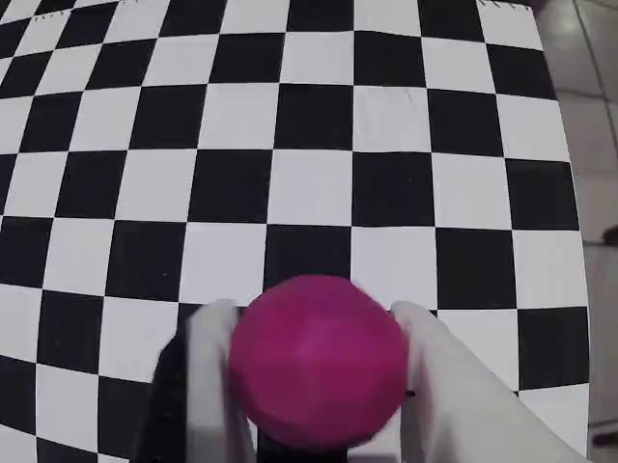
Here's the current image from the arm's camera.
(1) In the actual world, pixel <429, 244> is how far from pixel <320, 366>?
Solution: 0.051 meters
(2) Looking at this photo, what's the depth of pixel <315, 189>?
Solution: 0.129 meters
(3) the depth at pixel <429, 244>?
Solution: 0.125 meters
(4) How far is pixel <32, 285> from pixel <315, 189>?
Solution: 0.081 meters
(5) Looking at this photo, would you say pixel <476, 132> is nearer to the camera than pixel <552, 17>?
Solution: yes
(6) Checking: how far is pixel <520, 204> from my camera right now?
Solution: 0.130 meters
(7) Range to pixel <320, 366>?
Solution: 0.085 meters
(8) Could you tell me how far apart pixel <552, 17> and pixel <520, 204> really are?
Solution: 0.927 meters
